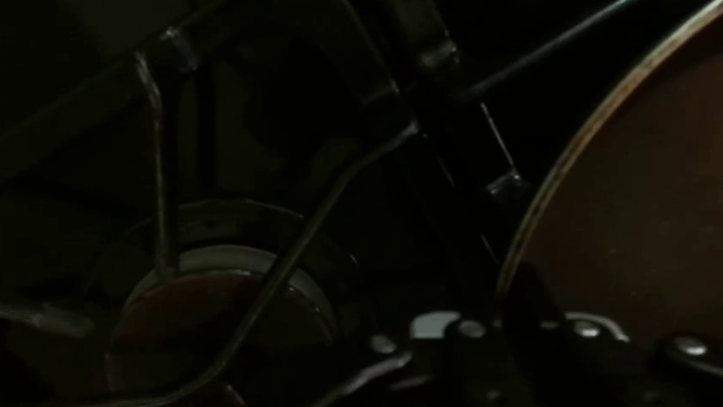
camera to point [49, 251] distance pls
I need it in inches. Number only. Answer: 9.9
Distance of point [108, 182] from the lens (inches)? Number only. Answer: 9.5
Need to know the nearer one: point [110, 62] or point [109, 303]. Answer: point [110, 62]
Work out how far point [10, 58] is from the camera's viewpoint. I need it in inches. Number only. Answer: 8.5
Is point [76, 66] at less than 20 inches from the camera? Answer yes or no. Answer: yes
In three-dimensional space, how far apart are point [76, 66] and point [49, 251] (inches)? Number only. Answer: 3.1
